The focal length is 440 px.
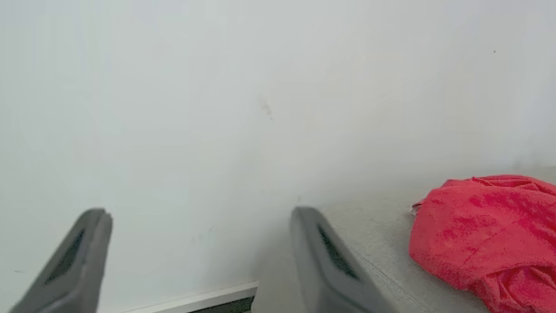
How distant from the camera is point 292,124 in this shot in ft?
2.424

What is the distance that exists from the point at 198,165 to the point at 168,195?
0.064 m

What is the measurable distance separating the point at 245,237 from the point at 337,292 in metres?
0.722

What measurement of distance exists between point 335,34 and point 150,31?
11.89 inches

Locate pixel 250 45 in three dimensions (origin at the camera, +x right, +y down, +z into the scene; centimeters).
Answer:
(-3.8, -15.2, 62.5)

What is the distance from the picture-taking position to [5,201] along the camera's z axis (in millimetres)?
490

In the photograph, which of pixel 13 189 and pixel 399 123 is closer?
pixel 13 189

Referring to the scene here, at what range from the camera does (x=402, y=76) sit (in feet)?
2.787

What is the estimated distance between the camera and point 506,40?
0.981 m

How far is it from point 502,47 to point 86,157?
2.770ft

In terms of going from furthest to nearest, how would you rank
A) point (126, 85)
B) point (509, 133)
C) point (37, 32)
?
point (509, 133) > point (126, 85) > point (37, 32)

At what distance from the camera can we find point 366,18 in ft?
2.413

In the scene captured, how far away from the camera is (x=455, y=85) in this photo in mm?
959

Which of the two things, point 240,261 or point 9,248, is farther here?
point 240,261

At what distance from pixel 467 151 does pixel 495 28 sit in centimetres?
29.2

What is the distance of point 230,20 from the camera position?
0.588 meters

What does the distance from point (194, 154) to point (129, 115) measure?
0.410 ft

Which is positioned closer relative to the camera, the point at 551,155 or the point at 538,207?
the point at 538,207

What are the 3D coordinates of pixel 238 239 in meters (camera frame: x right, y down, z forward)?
(-0.068, 0.148, 0.779)

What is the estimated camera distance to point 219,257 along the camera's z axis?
770 mm

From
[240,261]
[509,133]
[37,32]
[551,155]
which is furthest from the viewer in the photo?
[551,155]

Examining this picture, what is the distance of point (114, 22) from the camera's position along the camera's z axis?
49.3 centimetres

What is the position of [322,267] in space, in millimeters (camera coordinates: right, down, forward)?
(8, 21, 87)
